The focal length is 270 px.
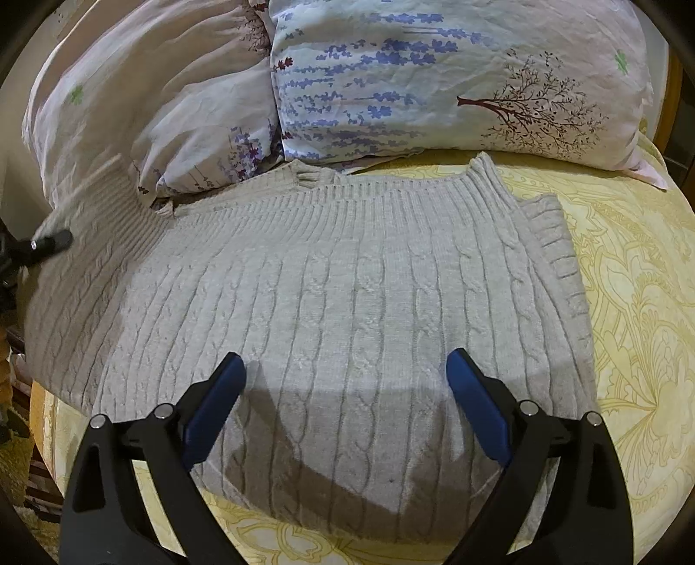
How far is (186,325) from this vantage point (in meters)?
0.126

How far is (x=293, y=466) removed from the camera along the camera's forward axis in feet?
0.280

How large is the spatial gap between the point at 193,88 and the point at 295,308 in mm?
224

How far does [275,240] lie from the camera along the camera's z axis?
16.0 centimetres

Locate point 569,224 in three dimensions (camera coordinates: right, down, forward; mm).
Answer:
(161, -43, 139)

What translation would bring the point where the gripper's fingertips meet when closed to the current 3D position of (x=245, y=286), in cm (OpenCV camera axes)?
(-5.5, -3.5, 0.5)

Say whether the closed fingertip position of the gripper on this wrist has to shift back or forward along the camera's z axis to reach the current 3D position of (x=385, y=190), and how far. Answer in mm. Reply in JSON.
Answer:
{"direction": "forward", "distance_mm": 45}

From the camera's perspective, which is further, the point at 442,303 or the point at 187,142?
the point at 187,142

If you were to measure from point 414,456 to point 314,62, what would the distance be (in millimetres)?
232

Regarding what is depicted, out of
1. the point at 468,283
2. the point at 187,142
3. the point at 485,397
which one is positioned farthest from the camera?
the point at 187,142

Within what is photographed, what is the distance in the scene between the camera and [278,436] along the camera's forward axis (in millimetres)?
92

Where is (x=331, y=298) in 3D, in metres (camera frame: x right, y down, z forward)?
(-0.007, 0.007, 0.122)

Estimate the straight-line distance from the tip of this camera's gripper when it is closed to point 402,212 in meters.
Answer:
0.089

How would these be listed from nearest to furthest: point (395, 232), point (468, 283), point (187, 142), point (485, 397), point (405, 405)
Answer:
point (485, 397) → point (405, 405) → point (468, 283) → point (395, 232) → point (187, 142)

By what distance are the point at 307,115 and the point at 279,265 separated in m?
0.119

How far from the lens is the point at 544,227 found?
11.7 cm

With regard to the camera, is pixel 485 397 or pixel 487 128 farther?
pixel 487 128

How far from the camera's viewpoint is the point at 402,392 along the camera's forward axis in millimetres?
96

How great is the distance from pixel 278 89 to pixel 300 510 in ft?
0.887

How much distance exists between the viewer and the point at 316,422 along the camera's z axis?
94 mm

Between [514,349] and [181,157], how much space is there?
291 mm

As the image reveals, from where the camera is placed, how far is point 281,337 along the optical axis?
0.378ft

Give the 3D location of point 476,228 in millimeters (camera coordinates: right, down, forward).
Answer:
(70, -30, 130)

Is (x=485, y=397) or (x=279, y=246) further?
(x=279, y=246)

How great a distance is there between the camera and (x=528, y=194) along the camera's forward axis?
0.159 metres

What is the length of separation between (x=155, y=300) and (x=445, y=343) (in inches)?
6.60

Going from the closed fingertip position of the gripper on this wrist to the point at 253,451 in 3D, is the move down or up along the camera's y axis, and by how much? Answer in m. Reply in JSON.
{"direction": "down", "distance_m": 0.033}
